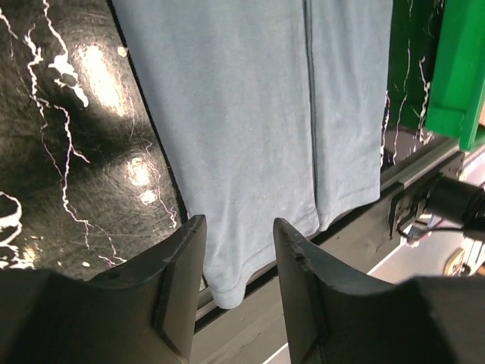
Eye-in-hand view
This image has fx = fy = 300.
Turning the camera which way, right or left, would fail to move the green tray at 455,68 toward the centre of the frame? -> left
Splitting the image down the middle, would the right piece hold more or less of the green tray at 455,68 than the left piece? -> more
